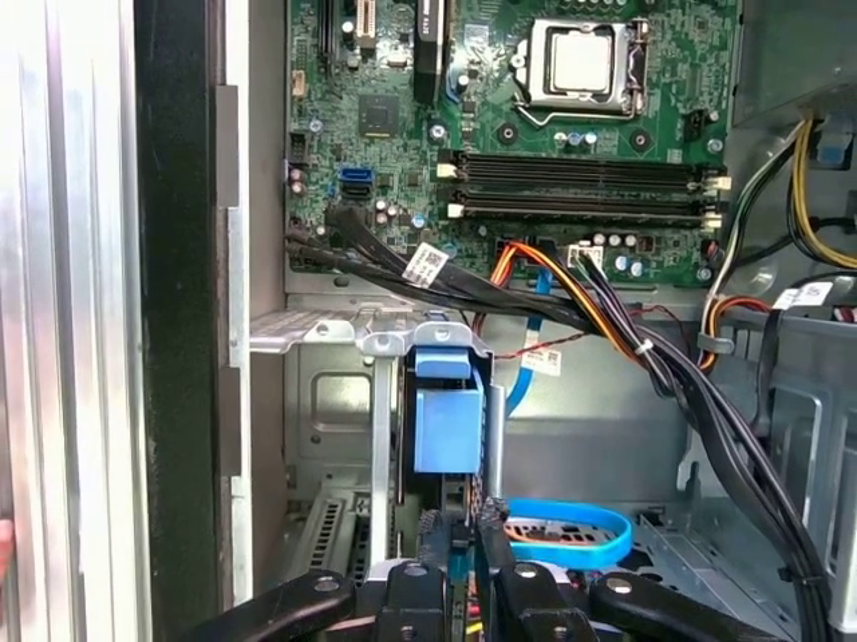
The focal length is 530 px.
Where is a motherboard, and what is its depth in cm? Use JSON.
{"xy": [557, 126], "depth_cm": 29.2}
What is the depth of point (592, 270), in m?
0.265
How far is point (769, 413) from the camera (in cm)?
26.3
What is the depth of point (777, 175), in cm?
30.4
